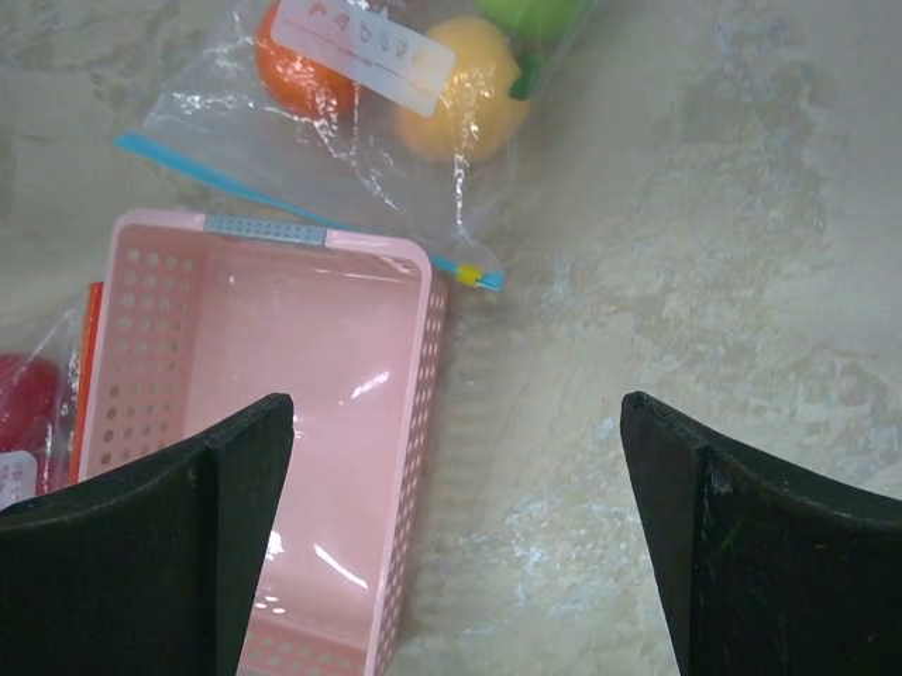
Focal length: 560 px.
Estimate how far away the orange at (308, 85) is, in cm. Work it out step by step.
Actual size ≈ 7.1 cm
Edge pixels: (258, 32), (338, 116)
Size in the image = √((338 - 258)² + (116 - 32)²) = 116 px
Depth = focal length · actual size / size in the image = 560 · 7.1 / 116 = 34.3 cm
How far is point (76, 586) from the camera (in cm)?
6.7
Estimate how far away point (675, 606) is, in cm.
11.5
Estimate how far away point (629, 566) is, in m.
0.358
